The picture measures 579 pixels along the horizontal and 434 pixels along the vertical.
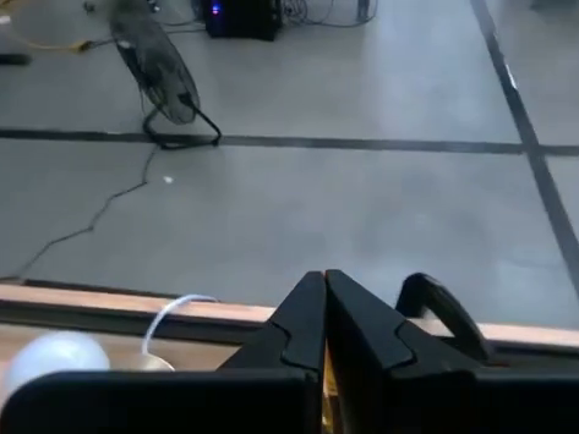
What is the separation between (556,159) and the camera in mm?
1710

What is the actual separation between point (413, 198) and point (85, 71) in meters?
2.054

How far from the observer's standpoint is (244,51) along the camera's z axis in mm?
2428

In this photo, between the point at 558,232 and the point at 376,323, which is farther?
the point at 558,232

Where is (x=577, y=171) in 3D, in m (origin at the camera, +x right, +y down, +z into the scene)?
(1.219, -0.192, 1.654)

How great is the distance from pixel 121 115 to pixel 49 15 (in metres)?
1.581

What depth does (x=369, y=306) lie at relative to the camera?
8.1 centimetres

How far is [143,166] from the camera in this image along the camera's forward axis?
1806 millimetres

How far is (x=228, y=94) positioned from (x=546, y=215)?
1.614m

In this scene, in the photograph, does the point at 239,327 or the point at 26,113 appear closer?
the point at 239,327

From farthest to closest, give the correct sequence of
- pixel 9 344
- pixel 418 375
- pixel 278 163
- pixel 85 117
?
1. pixel 85 117
2. pixel 278 163
3. pixel 9 344
4. pixel 418 375

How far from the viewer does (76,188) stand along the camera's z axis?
173.8cm

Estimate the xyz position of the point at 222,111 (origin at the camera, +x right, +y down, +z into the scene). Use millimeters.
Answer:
(-349, -547, 2057)

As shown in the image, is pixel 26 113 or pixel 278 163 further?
pixel 26 113

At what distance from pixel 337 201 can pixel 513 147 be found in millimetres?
871

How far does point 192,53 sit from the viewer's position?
8.072ft

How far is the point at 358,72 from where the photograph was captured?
221.5cm

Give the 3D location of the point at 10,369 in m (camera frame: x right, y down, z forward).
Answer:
(-0.162, 0.089, 0.229)

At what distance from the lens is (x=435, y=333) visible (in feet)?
1.187

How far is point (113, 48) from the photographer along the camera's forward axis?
8.321 feet

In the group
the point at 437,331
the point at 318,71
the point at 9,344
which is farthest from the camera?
the point at 318,71

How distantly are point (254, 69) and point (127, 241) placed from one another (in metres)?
1.294

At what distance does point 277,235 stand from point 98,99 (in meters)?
1.389
